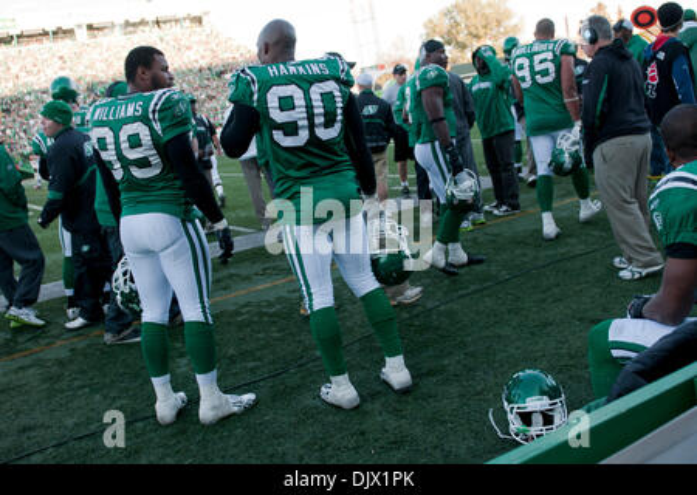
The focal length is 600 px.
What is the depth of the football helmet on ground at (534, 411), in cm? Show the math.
Opposite edges: (527, 369), (527, 443)
Actual size ≈ 30.0 cm
Size in pixels = 443 - 369 = 74 px
Distance = focal length * actual size / size in pixels = 600 * 30.0 / 74 = 243.2 cm
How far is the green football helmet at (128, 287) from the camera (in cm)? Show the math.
Opposite edges: (119, 260), (137, 317)
Actual size ≈ 35.8 cm
Size in pixels = sqrt((137 - 119)^2 + (317 - 260)^2) = 60 px
Distance = focal length * actual size / size in pixels = 600 * 35.8 / 60 = 358.0 cm
